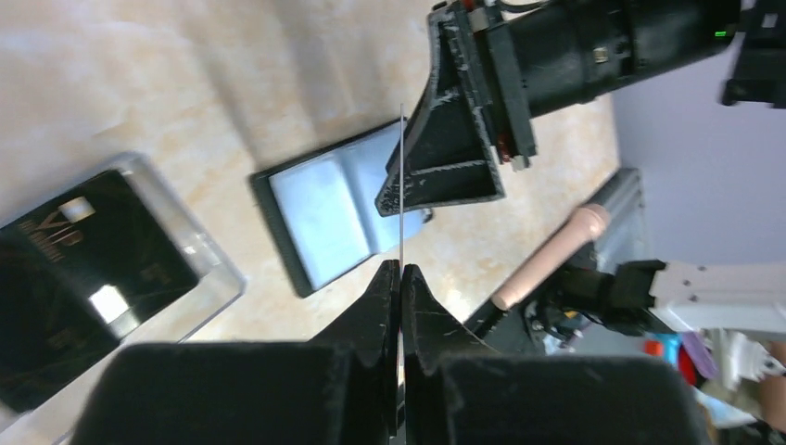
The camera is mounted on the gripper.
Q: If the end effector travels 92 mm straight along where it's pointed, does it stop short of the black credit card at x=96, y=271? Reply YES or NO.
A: NO
